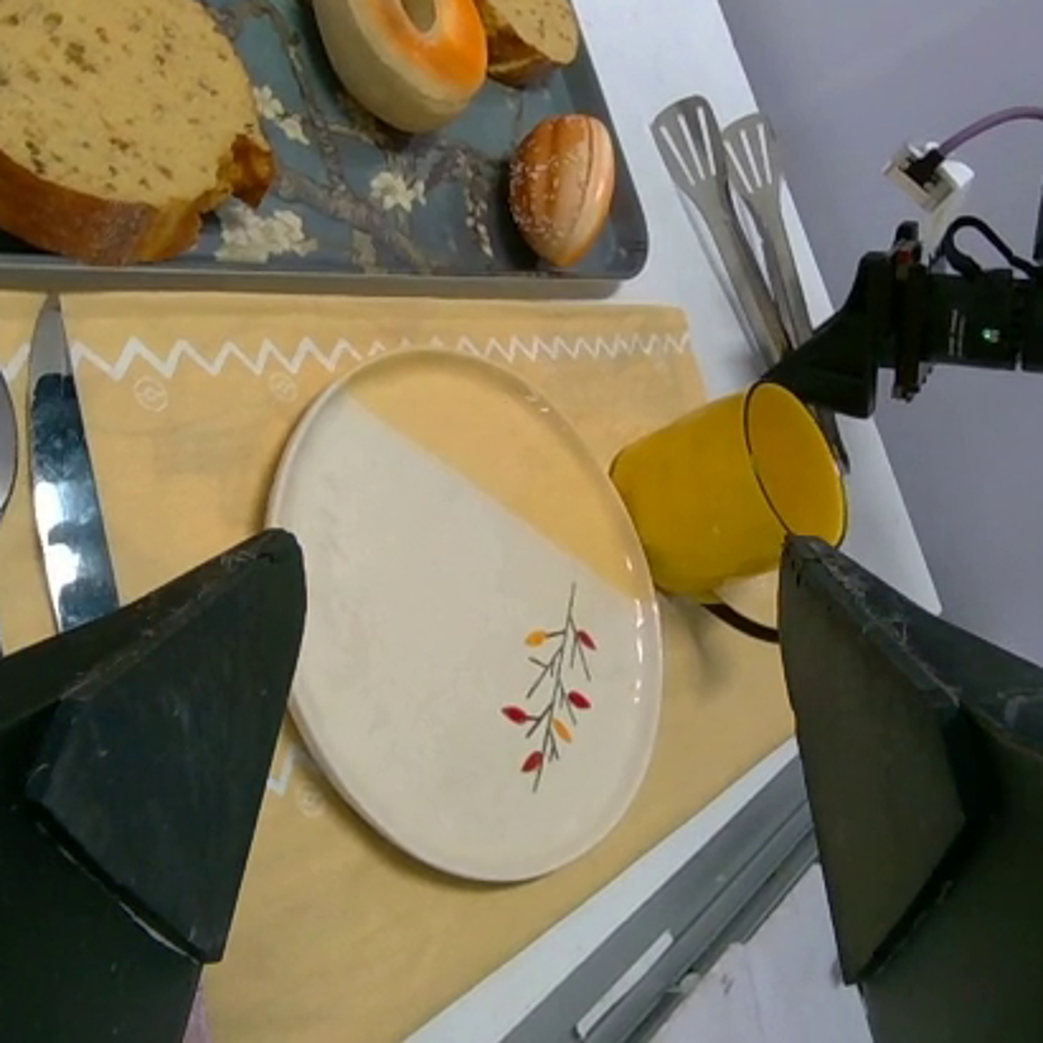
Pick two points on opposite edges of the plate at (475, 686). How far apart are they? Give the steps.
Actual span ≈ 20.5 cm
Opposite edges: (438, 350), (501, 879)
Span in the image = √((501 − 438)² + (879 − 350)²) = 533 px
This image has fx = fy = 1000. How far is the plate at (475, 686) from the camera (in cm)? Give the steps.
Distance = focal length × actual span / span in the image = 1000 × 20.5 / 533 = 38.5 cm
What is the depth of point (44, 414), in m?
0.28
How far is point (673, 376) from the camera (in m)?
0.57
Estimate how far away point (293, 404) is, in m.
0.36
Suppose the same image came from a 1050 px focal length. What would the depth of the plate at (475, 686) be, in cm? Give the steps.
Distance = focal length × actual span / span in the image = 1050 × 20.5 / 533 = 40.4 cm
